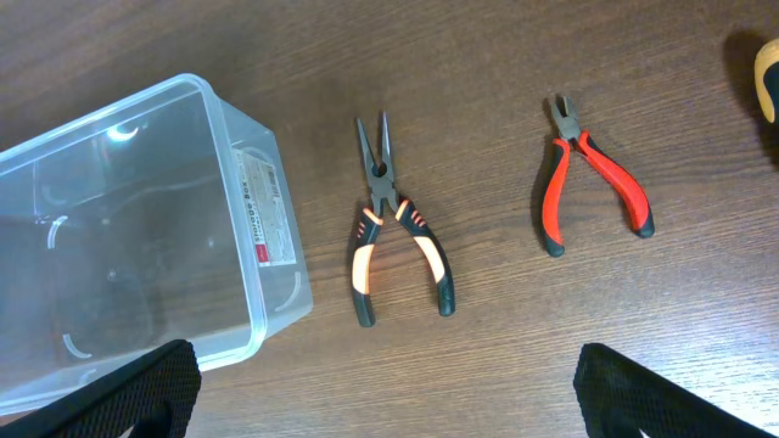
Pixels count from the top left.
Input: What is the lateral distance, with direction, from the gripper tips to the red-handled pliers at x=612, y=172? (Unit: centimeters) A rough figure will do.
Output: 15 to the right
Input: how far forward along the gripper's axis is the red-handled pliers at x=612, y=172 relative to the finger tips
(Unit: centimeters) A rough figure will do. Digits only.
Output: 18
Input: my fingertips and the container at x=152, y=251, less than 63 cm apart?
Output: yep
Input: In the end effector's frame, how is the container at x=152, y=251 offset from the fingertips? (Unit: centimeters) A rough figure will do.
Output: 22 to the left, 11 down and 25 forward
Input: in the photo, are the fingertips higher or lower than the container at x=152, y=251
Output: lower
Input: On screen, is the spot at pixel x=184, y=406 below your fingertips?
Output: yep
